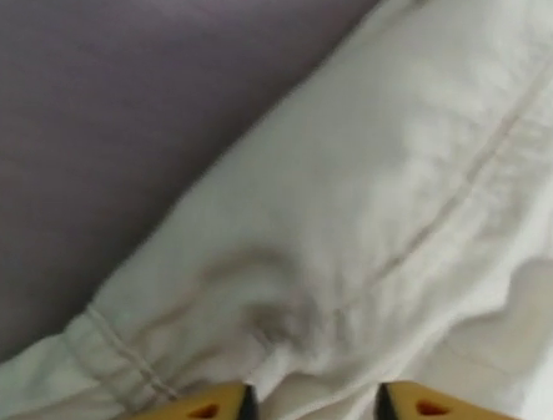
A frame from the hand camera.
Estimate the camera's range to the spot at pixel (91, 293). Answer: 4 inches
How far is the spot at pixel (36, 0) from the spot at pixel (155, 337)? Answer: 3 inches
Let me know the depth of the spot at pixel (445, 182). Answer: 5 inches
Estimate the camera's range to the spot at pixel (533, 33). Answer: 6 inches
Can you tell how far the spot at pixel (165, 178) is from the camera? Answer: 4 inches
